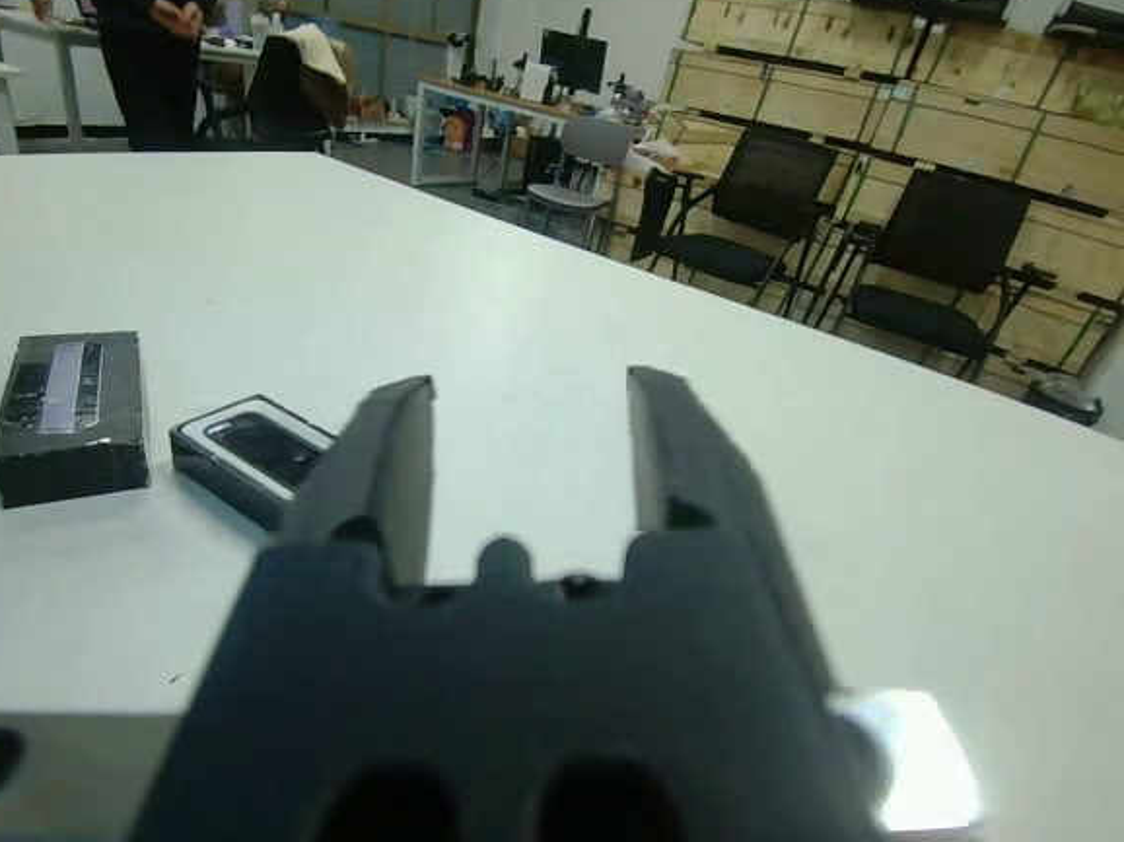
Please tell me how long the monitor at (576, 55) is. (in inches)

17.6 inches

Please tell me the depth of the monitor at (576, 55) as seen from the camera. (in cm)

379.1 centimeters

